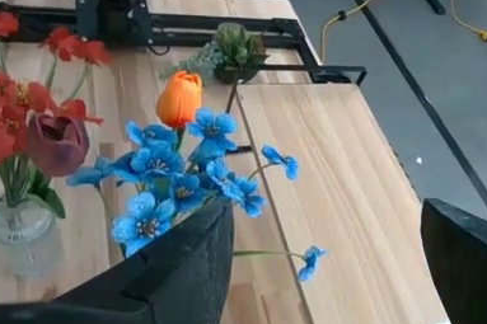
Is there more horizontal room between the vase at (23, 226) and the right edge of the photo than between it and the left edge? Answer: yes
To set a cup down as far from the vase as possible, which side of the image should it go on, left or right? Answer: right
